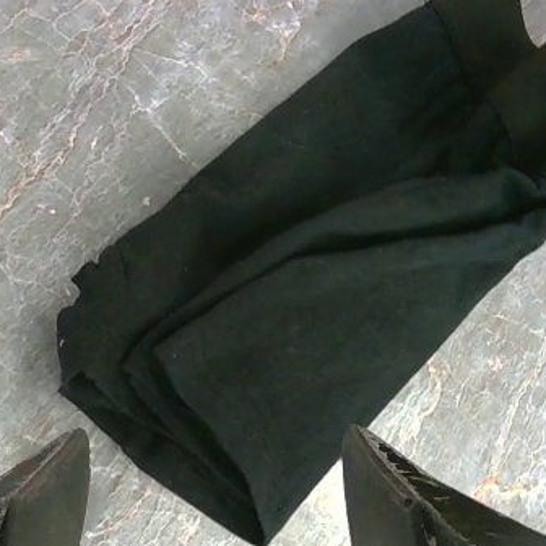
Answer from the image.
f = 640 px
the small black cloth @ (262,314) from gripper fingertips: 9.2 centimetres
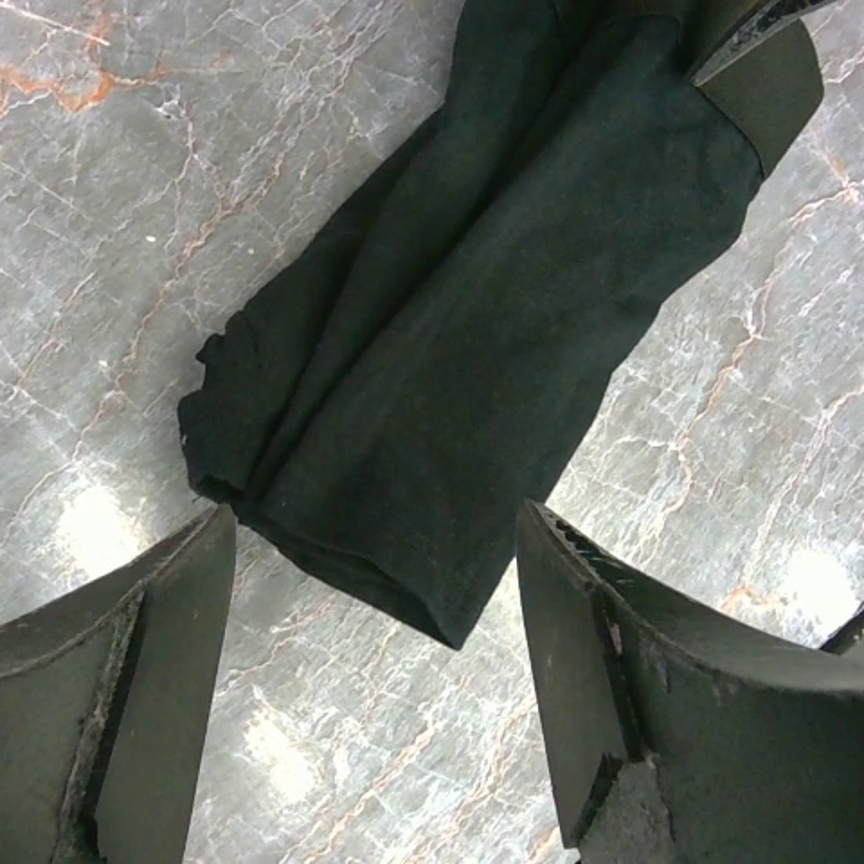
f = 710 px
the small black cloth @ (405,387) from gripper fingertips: 7.3 centimetres
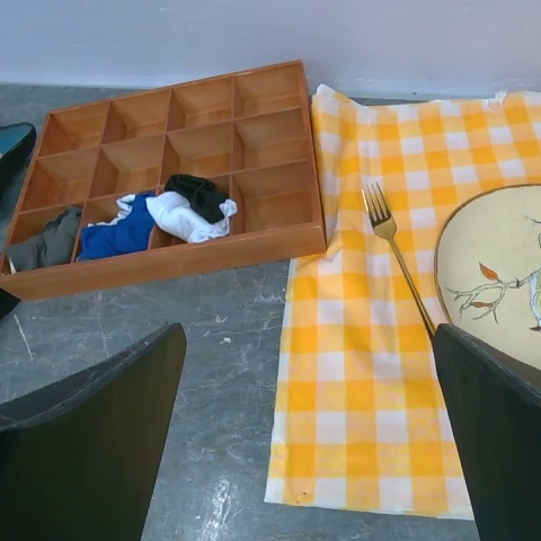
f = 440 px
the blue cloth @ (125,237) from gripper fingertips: 36.0 centimetres
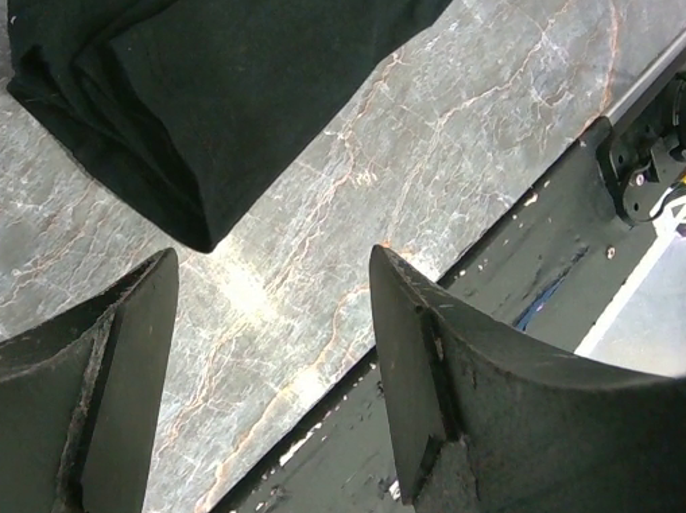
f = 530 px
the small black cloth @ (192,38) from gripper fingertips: 9.0 centimetres
